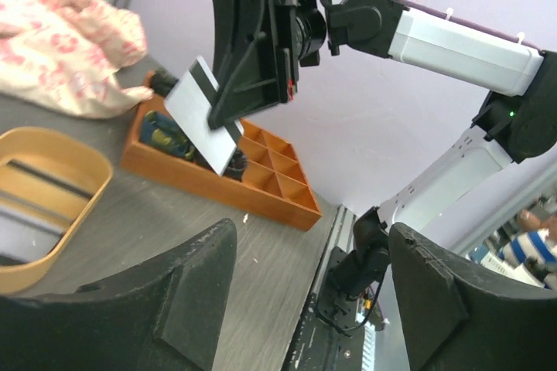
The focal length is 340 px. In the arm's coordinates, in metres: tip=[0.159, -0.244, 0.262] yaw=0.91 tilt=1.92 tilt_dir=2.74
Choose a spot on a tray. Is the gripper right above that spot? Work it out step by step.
Tray: pixel (49, 173)
Going straight down, the gripper lands: below the picture
Offset right in the picture ≈ -0.207 m
Offset up in the picture ≈ 0.218 m
Picture right, in the arm's axes = (cos(yaw), sin(yaw)) = (cos(0.91), sin(0.91)) = (0.614, 0.790)
Picture up, in the arm's axes = (-sin(yaw), cos(yaw)) = (-0.790, 0.614)
Move = offset right × picture right + offset up × picture up = -0.207 × (0.614, 0.790) + 0.218 × (-0.790, 0.614) = (-0.299, -0.030) m
New position = tip + move = (0.159, -0.244) + (-0.299, -0.030) = (-0.140, -0.274) m
Distance to move = √((-0.299)² + (-0.030)²) = 0.301 m
Lined up (within 0.02 m)? 0.301 ≥ 0.02, so no
